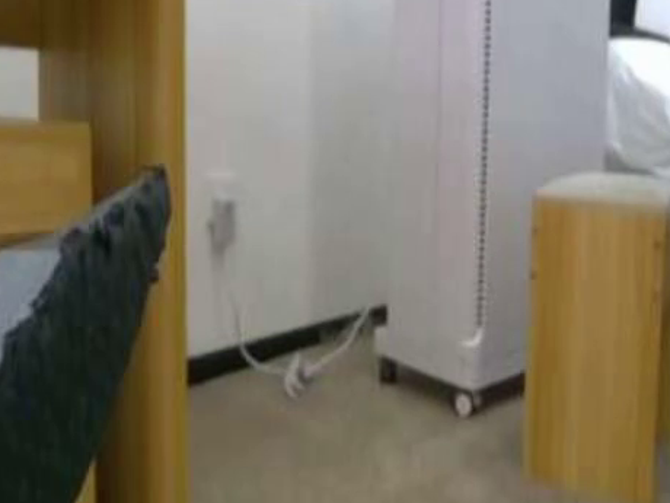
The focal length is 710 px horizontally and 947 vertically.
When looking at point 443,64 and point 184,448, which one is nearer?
point 184,448

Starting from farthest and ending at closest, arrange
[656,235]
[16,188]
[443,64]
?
1. [443,64]
2. [656,235]
3. [16,188]

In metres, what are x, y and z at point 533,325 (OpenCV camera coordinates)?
(0.358, 0.101, 1.244)

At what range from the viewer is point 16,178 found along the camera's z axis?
790 millimetres

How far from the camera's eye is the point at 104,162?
38.20 inches

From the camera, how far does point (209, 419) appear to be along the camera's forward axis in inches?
60.14

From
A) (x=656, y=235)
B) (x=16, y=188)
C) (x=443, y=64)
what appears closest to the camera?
(x=16, y=188)

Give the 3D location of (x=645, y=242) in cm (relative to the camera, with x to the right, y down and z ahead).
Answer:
(51.3, -1.0, 111.7)

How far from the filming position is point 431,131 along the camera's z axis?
1527 millimetres

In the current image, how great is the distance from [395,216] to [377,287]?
521mm

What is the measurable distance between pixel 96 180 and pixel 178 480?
1.050 ft

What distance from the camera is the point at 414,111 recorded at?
5.121ft

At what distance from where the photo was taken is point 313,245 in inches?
75.82

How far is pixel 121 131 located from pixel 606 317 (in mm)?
796

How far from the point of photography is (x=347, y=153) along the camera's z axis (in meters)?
1.983

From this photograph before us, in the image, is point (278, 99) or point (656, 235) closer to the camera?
point (656, 235)

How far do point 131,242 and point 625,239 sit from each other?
1.155 meters

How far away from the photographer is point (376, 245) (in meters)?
2.096

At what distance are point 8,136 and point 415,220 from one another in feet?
3.146

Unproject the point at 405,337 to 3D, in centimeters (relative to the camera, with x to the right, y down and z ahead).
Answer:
(16.5, 14.8, 162.7)

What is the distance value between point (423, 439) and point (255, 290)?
0.576 m

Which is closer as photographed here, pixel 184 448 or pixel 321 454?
pixel 184 448

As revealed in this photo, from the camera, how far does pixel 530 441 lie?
1.267 metres
